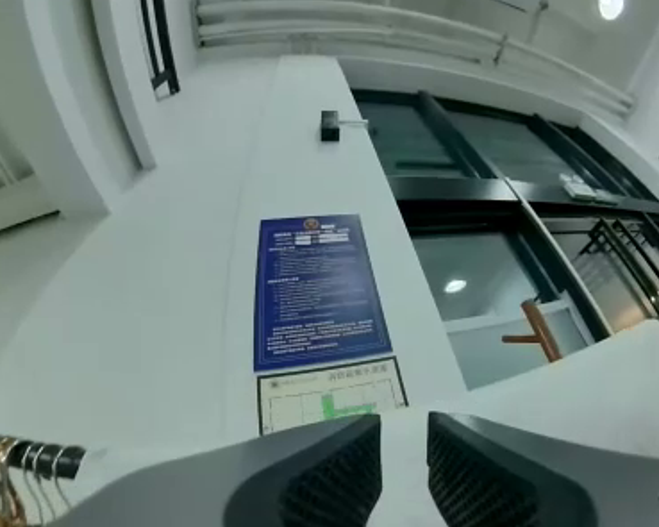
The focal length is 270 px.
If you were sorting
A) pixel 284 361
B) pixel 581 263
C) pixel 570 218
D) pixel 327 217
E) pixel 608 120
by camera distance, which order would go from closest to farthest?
pixel 284 361, pixel 327 217, pixel 581 263, pixel 570 218, pixel 608 120

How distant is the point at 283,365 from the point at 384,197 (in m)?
0.64

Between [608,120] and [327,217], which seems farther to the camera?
[608,120]

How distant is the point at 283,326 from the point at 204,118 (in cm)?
133.0

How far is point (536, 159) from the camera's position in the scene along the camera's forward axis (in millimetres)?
2348

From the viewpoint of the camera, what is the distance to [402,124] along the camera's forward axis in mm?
2559

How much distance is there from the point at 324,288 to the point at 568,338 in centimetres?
117.9

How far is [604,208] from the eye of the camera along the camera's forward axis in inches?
56.42

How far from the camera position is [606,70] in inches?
82.99

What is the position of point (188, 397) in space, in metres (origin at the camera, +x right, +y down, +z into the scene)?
(-0.310, 0.272, 0.531)

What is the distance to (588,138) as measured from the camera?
2602mm

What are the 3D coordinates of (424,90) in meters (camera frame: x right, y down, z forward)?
(0.968, -2.002, 2.679)

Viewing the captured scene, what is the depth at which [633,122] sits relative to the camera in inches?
93.12

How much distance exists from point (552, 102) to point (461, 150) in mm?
2316

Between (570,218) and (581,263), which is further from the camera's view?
(570,218)

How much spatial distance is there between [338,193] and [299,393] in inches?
25.54

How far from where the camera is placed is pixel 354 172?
101.3 centimetres

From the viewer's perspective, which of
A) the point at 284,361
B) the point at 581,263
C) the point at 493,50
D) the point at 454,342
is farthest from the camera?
the point at 493,50

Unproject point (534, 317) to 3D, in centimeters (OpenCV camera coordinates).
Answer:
(44.2, 11.5, 46.9)

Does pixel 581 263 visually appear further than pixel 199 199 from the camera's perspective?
Yes

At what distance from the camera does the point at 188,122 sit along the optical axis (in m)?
1.38

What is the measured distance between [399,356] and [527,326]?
848mm

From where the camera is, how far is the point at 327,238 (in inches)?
31.18
